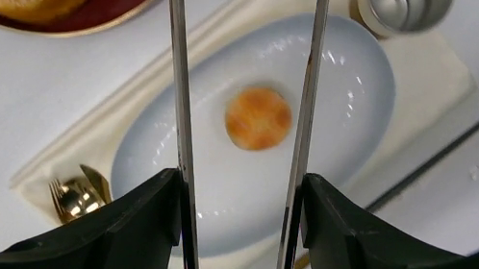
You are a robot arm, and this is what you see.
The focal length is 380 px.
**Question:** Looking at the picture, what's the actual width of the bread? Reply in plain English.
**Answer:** 2.6 in

